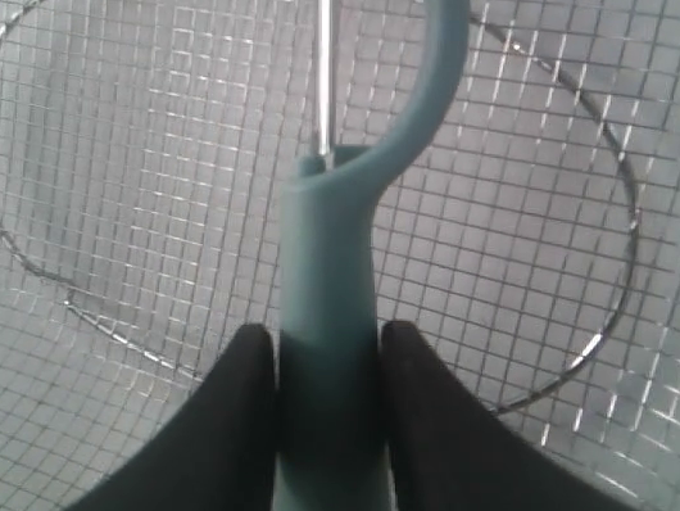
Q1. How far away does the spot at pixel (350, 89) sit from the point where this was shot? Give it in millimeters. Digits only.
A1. 175

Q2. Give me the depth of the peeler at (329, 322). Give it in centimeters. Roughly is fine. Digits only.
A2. 10

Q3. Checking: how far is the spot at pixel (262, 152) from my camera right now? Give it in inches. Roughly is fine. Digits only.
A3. 7

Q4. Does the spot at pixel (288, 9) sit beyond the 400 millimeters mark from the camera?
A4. nope

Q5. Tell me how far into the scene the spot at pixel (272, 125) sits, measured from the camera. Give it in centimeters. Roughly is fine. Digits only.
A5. 18

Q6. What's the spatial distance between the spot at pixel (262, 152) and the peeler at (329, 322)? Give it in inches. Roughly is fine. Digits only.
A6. 4

